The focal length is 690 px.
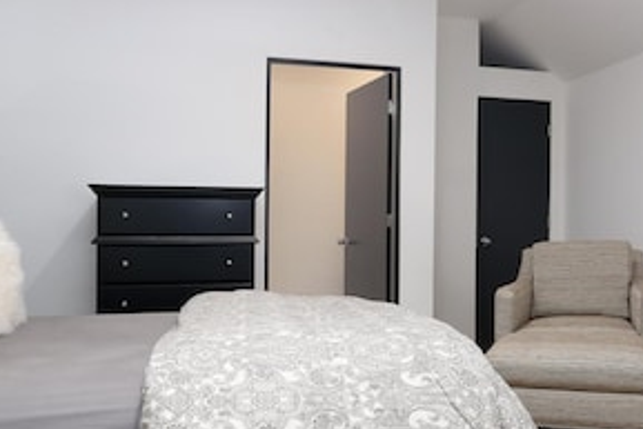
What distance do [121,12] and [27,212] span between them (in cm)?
123

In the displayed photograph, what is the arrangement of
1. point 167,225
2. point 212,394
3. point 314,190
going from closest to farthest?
point 212,394, point 167,225, point 314,190

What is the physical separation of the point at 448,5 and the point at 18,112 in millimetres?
2767

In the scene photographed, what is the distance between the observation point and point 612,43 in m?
4.45

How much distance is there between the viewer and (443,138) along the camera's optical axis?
16.4ft

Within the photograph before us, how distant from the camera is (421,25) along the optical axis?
4.39 meters

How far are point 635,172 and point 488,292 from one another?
139 cm

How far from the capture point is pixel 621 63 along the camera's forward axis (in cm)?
458

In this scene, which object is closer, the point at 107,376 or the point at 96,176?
the point at 107,376

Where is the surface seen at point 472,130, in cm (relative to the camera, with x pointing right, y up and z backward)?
(113, 62, -505)

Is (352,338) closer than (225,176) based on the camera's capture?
Yes

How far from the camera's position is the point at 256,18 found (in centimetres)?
426

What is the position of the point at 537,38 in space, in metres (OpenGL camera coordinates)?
(1.61, 1.30, -5.01)

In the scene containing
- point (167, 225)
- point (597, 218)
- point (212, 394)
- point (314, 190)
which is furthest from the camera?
point (314, 190)

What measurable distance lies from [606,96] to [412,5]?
1.57 m

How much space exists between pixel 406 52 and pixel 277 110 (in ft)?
5.44

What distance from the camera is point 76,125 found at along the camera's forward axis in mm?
4121

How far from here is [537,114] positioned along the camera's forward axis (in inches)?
206

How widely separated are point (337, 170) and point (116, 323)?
140 inches

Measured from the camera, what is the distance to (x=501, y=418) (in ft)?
4.68

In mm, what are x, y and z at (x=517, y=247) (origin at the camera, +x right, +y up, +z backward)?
(1515, -256, -5149)

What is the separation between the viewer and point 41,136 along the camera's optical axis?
410 centimetres

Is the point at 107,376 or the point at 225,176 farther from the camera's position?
the point at 225,176
